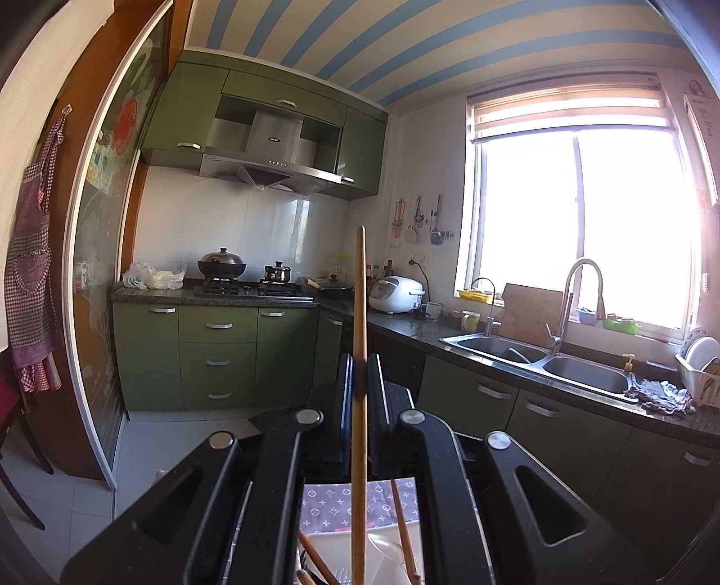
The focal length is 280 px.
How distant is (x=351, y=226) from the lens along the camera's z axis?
2362 millimetres

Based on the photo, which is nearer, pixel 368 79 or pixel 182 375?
pixel 182 375

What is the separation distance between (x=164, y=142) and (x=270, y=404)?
1.791 metres

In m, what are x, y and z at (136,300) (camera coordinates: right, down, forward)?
(-1.156, 0.030, 1.111)

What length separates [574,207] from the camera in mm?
1059

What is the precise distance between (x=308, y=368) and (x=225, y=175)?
1.464 meters

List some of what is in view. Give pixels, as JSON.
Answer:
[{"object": "red chair", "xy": [6, 399]}, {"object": "sink", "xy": [540, 360]}, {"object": "wooden chopstick", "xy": [359, 315]}, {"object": "white utensil basket", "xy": [342, 554]}]

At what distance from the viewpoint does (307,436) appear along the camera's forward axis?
73mm

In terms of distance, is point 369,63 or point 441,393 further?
point 369,63

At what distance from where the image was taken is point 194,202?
65.02 inches

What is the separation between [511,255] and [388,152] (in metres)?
1.281

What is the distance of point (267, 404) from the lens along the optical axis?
1652mm

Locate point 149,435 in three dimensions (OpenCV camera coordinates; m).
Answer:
(-1.178, 0.798, 1.085)

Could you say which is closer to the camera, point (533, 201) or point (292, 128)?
point (533, 201)

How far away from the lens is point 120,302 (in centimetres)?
105.5

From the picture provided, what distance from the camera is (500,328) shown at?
1.243 meters

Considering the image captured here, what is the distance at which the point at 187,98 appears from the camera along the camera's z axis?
1.147 metres

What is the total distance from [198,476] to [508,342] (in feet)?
4.346
